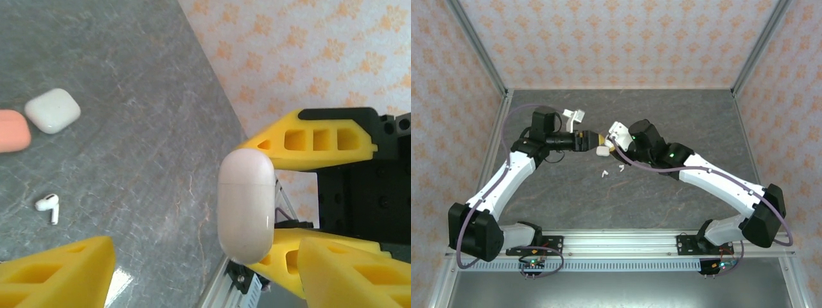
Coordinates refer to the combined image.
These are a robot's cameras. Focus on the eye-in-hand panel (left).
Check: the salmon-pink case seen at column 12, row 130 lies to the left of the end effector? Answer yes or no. yes
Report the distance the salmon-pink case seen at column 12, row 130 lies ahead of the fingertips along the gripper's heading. Along the gripper's pointing direction, the salmon-pink case seen at column 12, row 130 lies ahead of the fingertips by 0.171 metres.
